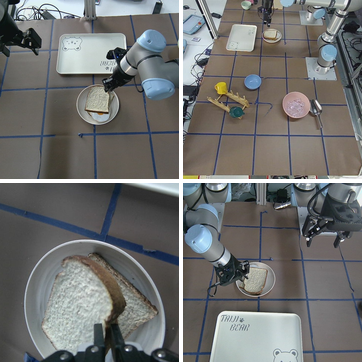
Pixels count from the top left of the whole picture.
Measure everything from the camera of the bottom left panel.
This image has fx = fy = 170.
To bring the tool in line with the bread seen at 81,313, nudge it left.
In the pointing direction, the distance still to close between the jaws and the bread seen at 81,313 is 3.3 centimetres.
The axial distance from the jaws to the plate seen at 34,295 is 11.0 centimetres.
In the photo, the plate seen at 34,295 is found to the left of the gripper.
